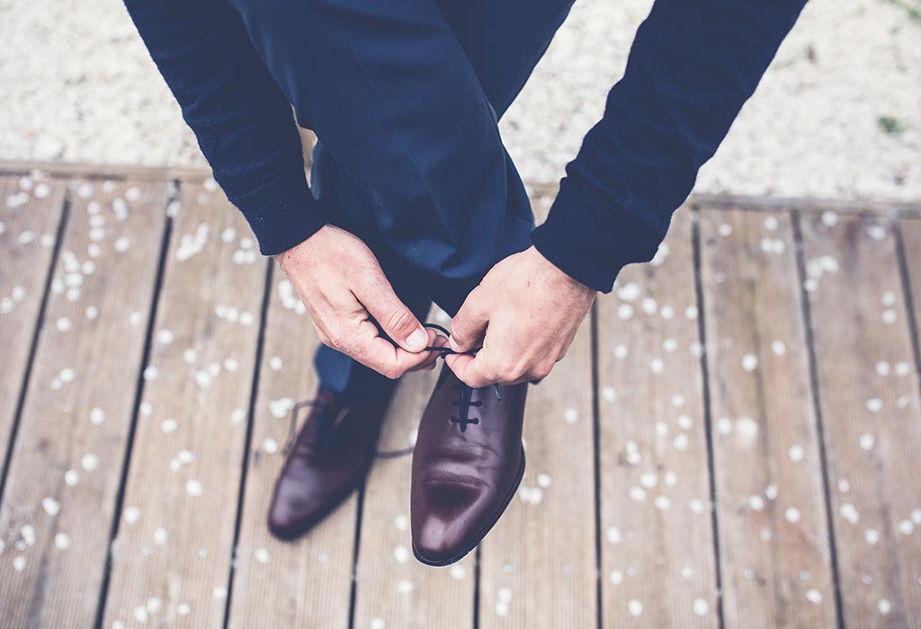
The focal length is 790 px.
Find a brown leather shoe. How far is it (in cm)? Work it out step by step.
Position in the image: (463, 466)
Edge pixels: (437, 563), (486, 387)
Size in pixels = √((486 − 437)² + (563 − 387)²) = 183 px
Physical size ≈ 17.9 cm
Distance = focal length × physical size / size in pixels = 790 × 17.9 / 183 = 77.3 cm
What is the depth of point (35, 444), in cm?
94.8
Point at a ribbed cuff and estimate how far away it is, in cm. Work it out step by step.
Position in the image: (592, 239)
Edge pixels: (539, 225), (652, 257)
Size in pixels = √((652 − 539)² + (257 − 225)²) = 117 px
Physical size ≈ 9.0 cm
Distance = focal length × physical size / size in pixels = 790 × 9.0 / 117 = 60.8 cm
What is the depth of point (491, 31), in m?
0.647
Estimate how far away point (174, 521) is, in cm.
92.6
